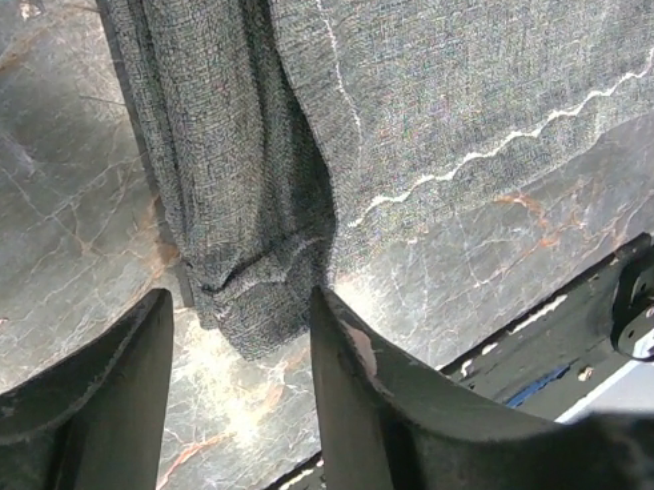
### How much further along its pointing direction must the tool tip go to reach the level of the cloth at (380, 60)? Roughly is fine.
7 centimeters

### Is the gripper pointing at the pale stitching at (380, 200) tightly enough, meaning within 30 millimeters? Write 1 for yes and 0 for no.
0

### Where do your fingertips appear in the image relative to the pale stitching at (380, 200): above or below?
below

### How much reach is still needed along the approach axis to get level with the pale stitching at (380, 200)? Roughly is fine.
6 centimeters

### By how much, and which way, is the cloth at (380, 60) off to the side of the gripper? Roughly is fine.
right 4 centimeters

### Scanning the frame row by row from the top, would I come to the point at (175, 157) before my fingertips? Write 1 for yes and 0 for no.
1

